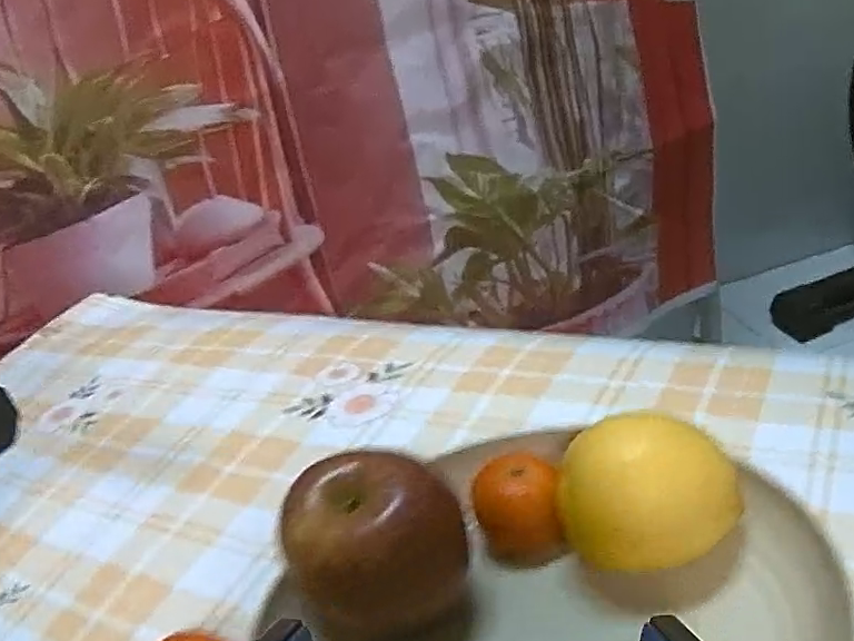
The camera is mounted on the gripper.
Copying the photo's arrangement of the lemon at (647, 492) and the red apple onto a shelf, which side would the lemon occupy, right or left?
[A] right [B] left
A
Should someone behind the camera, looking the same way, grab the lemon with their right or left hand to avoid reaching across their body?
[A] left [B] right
B
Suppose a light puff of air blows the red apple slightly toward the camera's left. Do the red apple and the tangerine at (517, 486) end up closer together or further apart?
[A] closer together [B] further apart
B
